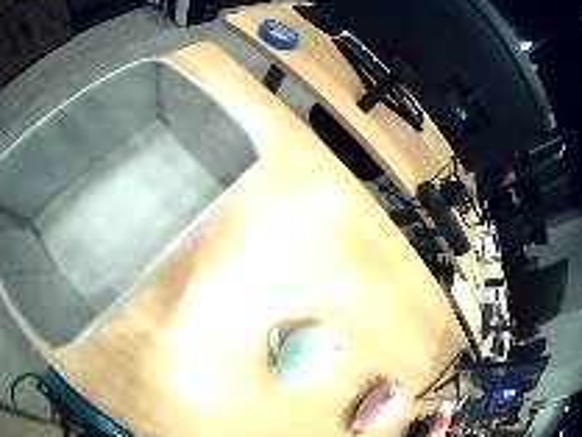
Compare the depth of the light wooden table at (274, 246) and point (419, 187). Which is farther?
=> Point (419, 187)
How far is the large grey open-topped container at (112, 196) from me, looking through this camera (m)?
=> ~0.275m
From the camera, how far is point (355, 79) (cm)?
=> ~57.6cm
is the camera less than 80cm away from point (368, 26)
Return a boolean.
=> True
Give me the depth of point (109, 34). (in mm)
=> ~898mm
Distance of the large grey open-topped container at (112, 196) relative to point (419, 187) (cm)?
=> ~73.7cm
